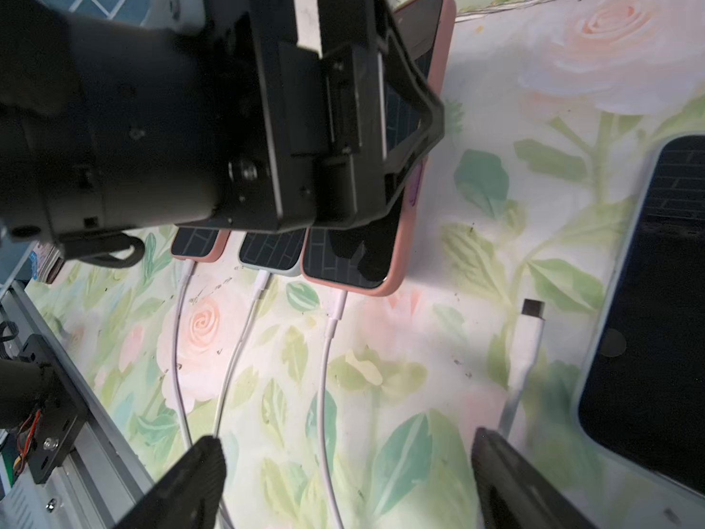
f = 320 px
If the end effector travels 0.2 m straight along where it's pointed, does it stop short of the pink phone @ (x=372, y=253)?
No
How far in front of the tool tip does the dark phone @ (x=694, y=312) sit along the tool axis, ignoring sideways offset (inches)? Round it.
2 in
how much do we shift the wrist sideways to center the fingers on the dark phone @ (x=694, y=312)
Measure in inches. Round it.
Right: 6 in
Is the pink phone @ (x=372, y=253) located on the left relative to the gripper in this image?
No
